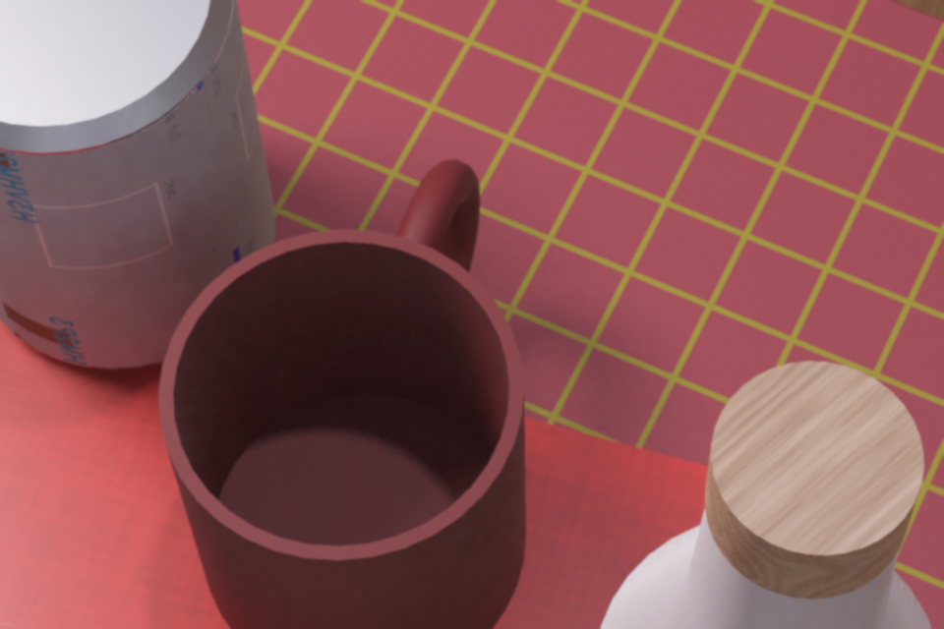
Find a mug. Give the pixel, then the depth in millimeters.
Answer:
[354,428], 636 millimeters

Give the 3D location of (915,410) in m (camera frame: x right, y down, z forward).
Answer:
(0.105, 0.023, 0.640)

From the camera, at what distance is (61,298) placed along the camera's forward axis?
61.2cm

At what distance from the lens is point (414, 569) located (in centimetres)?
55.3

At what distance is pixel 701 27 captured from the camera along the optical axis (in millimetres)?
690

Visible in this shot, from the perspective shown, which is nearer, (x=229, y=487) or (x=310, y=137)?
(x=229, y=487)

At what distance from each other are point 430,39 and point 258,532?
18.9cm

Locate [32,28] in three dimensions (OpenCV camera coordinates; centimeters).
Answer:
(-9.1, -6.0, 56.2)

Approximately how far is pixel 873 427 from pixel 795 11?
0.322m

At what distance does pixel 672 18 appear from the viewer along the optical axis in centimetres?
69.2

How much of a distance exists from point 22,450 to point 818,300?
0.194 metres

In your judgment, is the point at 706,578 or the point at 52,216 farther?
the point at 52,216

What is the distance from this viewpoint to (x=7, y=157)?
55.7 cm

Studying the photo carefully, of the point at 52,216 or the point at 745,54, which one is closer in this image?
the point at 52,216

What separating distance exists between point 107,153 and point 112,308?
67 mm

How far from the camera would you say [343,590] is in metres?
0.554

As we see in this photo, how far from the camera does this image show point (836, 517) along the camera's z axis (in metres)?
0.378

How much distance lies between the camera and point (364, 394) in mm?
640
